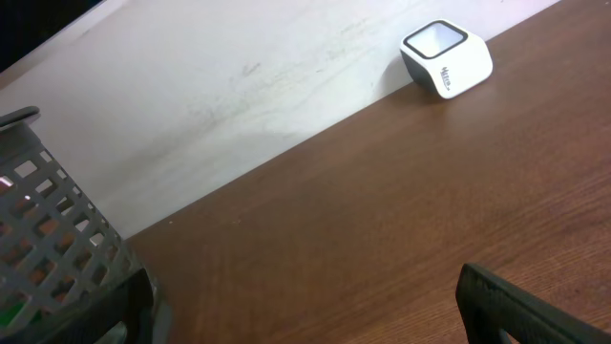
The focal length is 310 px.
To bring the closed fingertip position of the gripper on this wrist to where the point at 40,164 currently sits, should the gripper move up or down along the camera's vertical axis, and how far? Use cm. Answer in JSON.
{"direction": "up", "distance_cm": 4.1}

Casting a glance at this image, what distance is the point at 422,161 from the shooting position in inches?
15.59

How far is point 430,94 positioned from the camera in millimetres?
526

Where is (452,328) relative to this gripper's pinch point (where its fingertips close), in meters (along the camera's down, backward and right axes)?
(0.081, -0.131, 0.109)

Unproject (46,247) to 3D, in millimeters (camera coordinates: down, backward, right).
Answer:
(66, -269, -228)

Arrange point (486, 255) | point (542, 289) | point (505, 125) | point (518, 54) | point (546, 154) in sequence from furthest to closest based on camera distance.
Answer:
point (518, 54)
point (505, 125)
point (546, 154)
point (486, 255)
point (542, 289)

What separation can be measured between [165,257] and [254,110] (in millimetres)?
312

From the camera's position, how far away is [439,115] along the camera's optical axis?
0.46m

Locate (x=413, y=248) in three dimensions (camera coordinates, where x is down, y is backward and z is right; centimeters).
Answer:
(7.4, -29.8, 10.4)

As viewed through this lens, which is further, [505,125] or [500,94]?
[500,94]

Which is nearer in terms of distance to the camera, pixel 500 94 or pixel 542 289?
pixel 542 289

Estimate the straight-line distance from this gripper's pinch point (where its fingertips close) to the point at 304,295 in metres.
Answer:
0.24

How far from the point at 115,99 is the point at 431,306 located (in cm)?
60.6

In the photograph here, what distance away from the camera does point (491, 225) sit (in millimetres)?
276

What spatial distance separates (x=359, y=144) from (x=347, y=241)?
0.21 m

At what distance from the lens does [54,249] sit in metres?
0.28

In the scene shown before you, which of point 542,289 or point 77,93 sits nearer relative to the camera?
point 542,289

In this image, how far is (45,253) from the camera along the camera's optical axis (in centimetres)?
26.5

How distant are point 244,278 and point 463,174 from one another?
0.29m

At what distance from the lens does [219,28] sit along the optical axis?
52.8 centimetres

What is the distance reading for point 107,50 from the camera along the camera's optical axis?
53.0cm

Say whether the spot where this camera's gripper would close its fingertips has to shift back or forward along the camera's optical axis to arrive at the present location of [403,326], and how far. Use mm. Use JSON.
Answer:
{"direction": "forward", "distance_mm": 150}

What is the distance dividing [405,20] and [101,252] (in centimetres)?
57.4

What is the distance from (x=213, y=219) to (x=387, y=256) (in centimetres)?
36.0

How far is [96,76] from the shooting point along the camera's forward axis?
548 millimetres

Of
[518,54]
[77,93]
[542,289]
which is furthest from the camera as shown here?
[77,93]

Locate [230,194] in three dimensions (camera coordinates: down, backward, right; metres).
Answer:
(0.043, -0.615, -0.150)
